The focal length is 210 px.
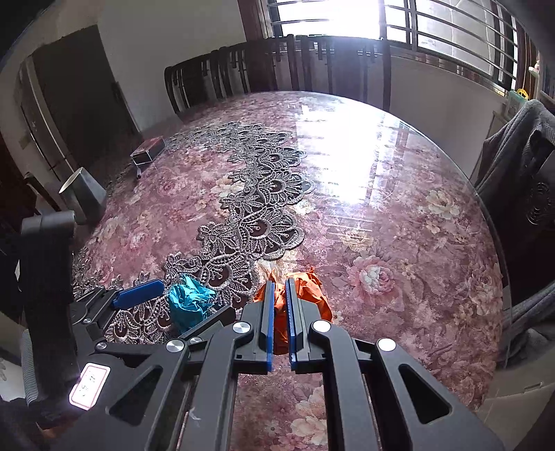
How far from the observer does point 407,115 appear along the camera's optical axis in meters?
0.74

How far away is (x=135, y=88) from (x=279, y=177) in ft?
5.26

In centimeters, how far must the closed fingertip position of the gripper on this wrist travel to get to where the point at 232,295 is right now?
9.7

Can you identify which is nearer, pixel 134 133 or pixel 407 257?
pixel 407 257

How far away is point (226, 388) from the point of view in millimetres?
48

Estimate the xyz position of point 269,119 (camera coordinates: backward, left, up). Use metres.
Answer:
(-0.468, 0.017, 0.277)

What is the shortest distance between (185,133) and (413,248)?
593 mm

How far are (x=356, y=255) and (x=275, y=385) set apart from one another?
15.2cm

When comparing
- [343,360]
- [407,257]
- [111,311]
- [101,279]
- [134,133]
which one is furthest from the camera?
[134,133]

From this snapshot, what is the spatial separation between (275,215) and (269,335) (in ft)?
0.66

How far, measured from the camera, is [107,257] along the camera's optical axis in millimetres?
272

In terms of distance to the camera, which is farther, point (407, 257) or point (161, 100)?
point (161, 100)

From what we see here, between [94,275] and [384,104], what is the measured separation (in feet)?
3.75

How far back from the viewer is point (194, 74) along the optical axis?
87.8 cm

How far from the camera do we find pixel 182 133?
1.698 feet

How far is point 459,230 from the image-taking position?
0.21 m

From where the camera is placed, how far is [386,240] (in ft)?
0.72

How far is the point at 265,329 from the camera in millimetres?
78

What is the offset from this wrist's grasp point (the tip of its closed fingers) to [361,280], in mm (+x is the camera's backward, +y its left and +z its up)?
(-69, -84, -11)

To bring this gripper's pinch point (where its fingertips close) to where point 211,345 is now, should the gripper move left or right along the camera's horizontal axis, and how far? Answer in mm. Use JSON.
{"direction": "left", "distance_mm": 24}

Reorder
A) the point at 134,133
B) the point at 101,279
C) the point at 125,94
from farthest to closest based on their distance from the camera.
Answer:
the point at 134,133 > the point at 125,94 > the point at 101,279

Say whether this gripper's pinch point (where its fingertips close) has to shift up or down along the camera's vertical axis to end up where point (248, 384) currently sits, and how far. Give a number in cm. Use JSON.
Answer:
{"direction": "down", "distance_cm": 9.7}

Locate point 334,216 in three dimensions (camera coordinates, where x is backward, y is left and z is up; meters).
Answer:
(-0.253, -0.072, 0.020)

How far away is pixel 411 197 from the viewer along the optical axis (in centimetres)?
25.4

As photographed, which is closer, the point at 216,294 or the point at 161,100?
the point at 216,294

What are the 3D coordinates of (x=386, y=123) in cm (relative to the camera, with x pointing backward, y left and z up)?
(-39.4, -25.2, 25.0)

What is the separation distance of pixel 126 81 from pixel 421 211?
1867mm
